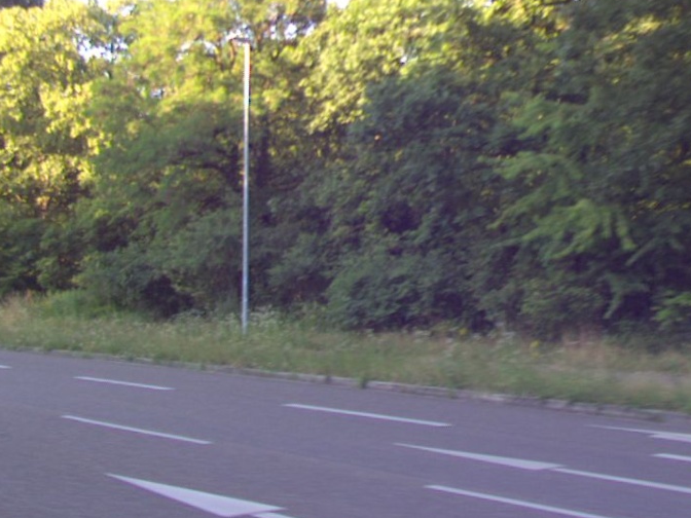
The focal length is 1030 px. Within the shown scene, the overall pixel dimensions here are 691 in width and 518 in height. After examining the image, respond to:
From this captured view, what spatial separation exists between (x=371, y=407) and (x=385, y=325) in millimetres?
10915

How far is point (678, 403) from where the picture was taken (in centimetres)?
1394

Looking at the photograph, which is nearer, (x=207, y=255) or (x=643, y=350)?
(x=643, y=350)

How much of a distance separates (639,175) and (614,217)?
1.65 metres

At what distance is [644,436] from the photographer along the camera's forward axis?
40.6 ft

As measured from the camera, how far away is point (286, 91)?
35.3 meters

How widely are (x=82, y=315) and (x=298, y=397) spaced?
2261cm

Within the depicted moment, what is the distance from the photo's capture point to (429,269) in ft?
86.4

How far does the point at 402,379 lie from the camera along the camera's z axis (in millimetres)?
18077

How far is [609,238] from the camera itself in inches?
752

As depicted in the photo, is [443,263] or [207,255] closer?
[443,263]

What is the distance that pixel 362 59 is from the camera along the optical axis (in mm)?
29226

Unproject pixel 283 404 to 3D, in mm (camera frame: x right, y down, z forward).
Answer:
(-909, 2092, 15271)

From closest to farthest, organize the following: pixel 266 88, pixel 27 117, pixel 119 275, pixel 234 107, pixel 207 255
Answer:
pixel 207 255 < pixel 234 107 < pixel 119 275 < pixel 266 88 < pixel 27 117

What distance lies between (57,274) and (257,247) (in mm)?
18214

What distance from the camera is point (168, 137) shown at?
110 feet

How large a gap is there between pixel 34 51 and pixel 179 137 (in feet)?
80.2

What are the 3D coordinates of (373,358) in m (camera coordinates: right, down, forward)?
(0.58, 1.94, 20.72)

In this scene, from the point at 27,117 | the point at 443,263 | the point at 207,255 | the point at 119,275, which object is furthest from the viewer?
the point at 27,117

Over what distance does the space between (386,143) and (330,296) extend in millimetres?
7955

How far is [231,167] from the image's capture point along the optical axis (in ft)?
118

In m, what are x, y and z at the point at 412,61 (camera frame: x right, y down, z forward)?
(1.80, -5.11, 27.18)

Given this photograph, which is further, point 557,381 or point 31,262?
point 31,262
